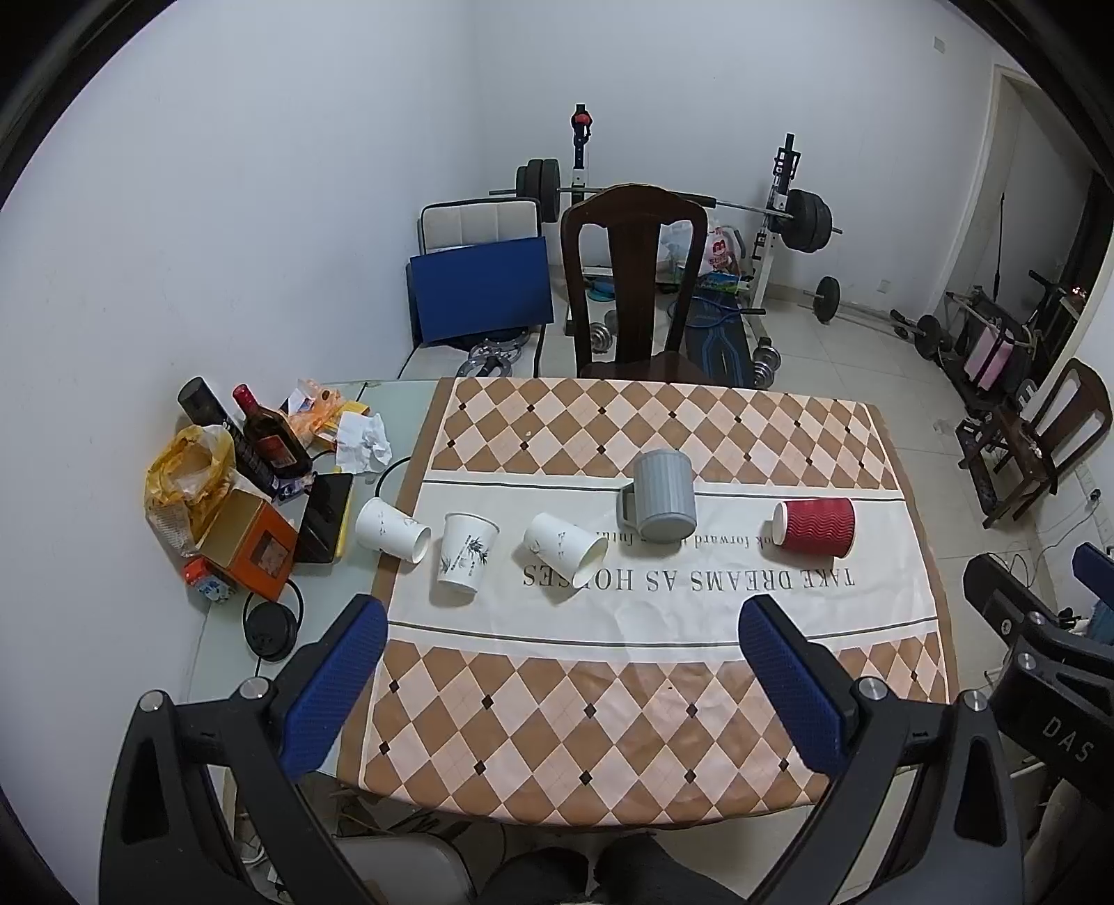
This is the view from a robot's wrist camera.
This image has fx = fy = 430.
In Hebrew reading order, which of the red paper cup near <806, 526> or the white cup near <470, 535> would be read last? the white cup
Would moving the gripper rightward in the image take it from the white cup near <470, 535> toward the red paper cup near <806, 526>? yes
